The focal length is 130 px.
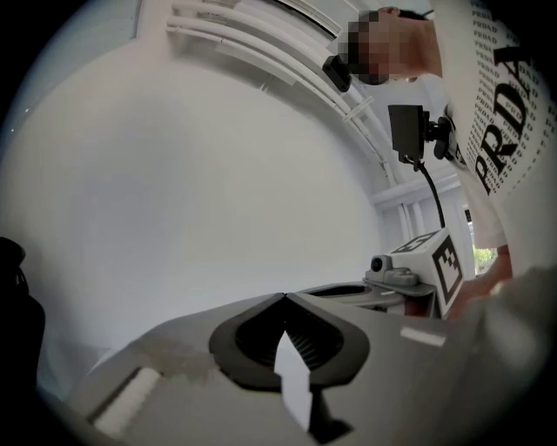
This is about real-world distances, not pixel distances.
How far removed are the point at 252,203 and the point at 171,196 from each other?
366 millimetres

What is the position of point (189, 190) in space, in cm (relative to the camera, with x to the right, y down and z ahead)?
(-39.0, -14.5, 49.3)

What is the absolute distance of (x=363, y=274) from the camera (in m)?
1.036

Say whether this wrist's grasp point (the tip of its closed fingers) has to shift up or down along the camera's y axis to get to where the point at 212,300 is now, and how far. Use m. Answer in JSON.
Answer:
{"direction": "down", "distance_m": 0.253}

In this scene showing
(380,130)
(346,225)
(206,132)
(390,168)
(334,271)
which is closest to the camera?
(206,132)

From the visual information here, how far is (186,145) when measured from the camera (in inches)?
20.29

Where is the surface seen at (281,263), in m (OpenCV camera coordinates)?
(0.010, 0.199, 0.642)

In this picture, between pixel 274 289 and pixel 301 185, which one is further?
pixel 301 185

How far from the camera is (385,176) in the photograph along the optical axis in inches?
62.29

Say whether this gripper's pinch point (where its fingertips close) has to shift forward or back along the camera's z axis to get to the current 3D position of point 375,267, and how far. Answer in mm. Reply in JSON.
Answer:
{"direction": "forward", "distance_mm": 29}

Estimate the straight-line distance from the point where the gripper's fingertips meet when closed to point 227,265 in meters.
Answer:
0.474

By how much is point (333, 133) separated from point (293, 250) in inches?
64.06

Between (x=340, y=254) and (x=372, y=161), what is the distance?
1.861m

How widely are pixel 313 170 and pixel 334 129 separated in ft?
3.758

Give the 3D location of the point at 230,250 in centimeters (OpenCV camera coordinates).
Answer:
(-21.0, 11.3, 53.2)

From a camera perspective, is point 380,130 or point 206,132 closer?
point 206,132

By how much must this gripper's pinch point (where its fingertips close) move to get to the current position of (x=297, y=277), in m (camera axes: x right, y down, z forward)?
(0.086, 0.233, 0.559)

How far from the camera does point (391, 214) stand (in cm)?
158.6

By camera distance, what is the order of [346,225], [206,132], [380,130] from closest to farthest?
[206,132], [346,225], [380,130]

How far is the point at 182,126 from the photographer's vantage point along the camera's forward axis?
513 millimetres

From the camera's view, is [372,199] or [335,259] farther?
[372,199]

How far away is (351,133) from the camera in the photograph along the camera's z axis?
1.757m

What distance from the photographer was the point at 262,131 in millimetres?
790

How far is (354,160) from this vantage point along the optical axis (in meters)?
1.545

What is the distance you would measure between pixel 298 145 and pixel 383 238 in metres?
1.611

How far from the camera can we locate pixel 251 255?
0.573 m

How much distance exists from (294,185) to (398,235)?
67.94 inches
